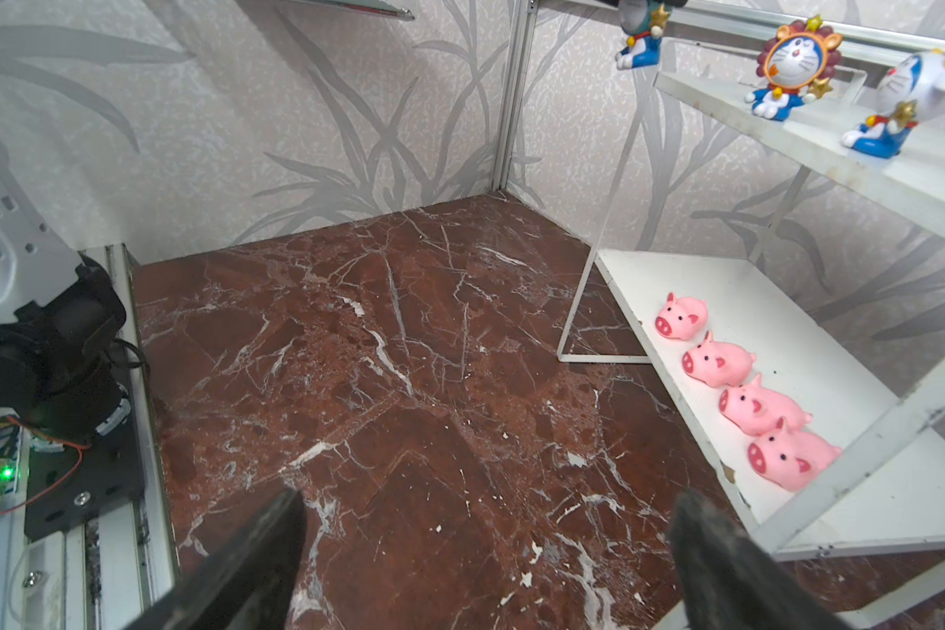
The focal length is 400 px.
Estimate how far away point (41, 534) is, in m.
0.303
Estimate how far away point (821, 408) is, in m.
0.305
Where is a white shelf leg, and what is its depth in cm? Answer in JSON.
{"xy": [919, 417], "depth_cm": 15.6}
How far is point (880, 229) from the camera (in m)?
0.502
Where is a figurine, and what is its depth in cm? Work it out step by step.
Position in the image: (923, 88)
Edge pixels: (886, 75), (923, 120)
Apparent span = √((923 - 886)² + (120 - 75)²) = 58 px
Real span ≈ 2.6 cm
Depth = focal length × real span / apparent span = 400 × 2.6 / 58 = 17.9 cm
